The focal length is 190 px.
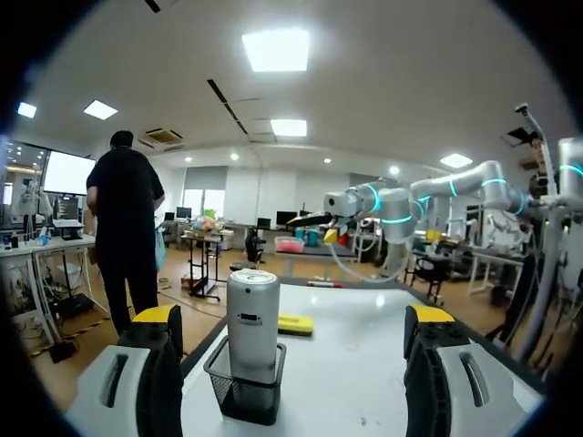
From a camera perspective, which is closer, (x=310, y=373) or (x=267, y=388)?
(x=267, y=388)

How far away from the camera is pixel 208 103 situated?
7.153ft

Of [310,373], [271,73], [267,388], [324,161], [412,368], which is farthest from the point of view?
[324,161]

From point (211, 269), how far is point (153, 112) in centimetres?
289.3

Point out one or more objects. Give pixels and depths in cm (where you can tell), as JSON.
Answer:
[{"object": "probe", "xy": [252, 314], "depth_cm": 14.5}, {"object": "eraser", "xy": [293, 322], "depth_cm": 38.6}, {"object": "holder", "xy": [244, 394]}]

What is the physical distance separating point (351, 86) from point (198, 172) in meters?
4.550

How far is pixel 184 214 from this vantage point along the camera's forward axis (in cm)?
474.2

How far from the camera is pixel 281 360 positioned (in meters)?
0.174

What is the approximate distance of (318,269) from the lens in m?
3.721

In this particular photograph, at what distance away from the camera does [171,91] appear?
1683 mm

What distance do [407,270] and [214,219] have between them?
272.7 centimetres

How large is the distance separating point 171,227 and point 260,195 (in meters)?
2.627

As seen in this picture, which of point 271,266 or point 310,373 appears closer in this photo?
point 310,373

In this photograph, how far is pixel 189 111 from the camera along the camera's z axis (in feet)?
7.600

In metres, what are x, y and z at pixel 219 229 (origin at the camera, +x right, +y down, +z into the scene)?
(-0.963, 0.057, 2.284)

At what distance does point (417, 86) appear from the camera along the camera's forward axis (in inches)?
57.14

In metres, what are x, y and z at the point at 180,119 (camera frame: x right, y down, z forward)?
(-1.975, -1.815, 2.508)

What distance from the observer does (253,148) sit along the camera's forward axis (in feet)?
13.028
